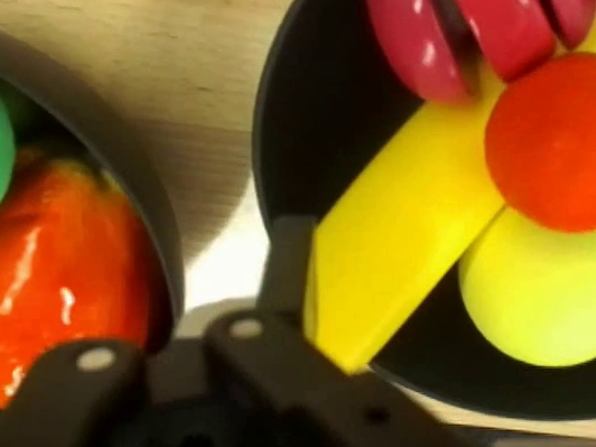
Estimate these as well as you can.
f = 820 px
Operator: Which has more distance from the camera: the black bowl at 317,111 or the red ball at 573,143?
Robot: black bowl
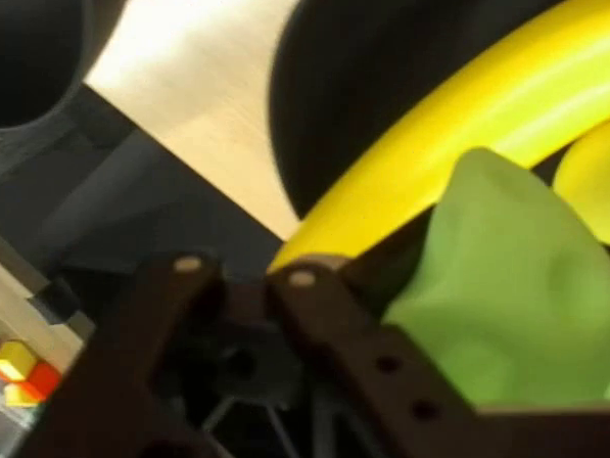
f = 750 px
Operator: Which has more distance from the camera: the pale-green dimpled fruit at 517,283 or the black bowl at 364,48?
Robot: black bowl
